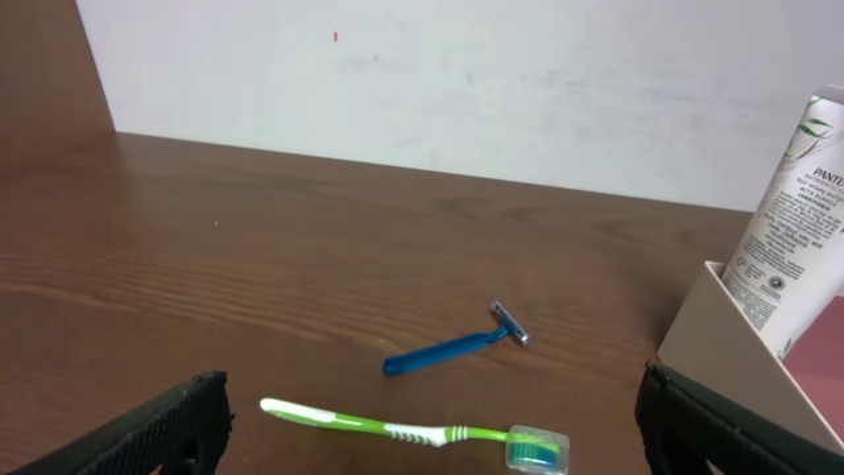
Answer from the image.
Query: How far should you strafe to line up with the blue razor at [454, 346]? Answer in a sentence.
Result: With respect to the gripper tips, the lateral displacement of the blue razor at [454, 346] is 0.9 inches to the right.
Query: What is the forward (approach-axis) distance from the jaw tips to the blue razor at [454, 346]? Answer in a sentence.
Result: In the pointing direction, the distance still to close between the jaws and the blue razor at [454, 346] is 7.3 inches.
Query: Find the offset of the green toothbrush at [410, 429] from the fingertip point, expressed in the gripper frame. Answer in a sentence.
Result: In the tool frame, the green toothbrush at [410, 429] is offset from the fingertips by 0.3 inches to the left, 5.7 inches down and 4.4 inches forward.
